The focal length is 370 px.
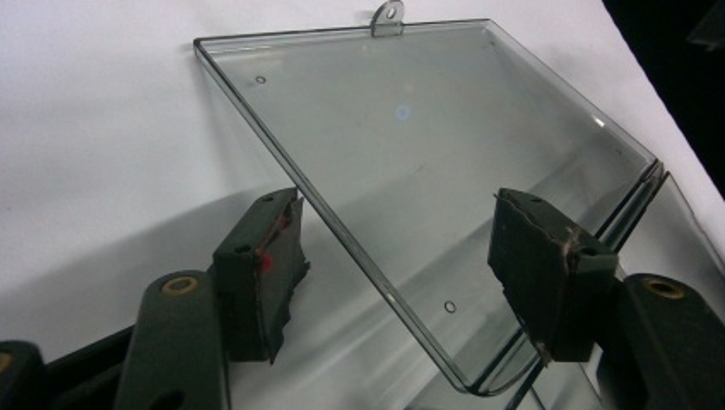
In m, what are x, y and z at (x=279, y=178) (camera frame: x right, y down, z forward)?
(-0.025, -0.008, 0.113)

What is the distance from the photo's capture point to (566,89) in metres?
0.26

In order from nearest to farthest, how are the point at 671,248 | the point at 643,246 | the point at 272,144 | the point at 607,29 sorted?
the point at 272,144 → the point at 643,246 → the point at 671,248 → the point at 607,29

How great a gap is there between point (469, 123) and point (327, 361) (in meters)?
0.13

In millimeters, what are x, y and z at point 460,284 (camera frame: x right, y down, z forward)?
(36, 29, 137)

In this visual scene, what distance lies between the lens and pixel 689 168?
14.21 inches

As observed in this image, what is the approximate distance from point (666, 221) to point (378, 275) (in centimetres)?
28.1

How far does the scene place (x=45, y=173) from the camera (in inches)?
3.41

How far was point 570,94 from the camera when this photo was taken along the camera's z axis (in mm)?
263

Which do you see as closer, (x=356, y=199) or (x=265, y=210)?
(x=265, y=210)

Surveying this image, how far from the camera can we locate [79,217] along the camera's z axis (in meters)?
0.09

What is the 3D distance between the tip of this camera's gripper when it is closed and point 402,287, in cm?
2.2

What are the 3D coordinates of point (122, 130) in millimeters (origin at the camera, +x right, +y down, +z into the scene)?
(-64, -20, 99)

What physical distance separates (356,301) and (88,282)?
2.81 inches

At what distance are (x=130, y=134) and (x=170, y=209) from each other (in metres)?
0.02

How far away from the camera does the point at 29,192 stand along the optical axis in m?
0.08

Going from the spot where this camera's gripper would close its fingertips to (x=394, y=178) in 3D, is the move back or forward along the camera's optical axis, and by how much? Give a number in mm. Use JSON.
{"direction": "forward", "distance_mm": 29}

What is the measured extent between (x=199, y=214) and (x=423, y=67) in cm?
12.8

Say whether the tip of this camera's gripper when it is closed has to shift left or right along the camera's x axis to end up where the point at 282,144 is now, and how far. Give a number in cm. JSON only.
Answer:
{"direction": "left", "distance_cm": 3.5}

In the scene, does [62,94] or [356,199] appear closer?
[62,94]

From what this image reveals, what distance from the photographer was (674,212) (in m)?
0.30

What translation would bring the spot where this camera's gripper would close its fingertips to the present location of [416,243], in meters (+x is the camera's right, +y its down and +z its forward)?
(0.010, 0.006, 0.021)

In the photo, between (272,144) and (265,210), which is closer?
(265,210)

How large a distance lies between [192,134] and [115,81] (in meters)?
0.02

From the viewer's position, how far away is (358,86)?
0.493 ft

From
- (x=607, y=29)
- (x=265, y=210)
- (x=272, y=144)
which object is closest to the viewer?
(x=265, y=210)

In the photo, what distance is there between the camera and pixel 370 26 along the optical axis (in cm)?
16.8
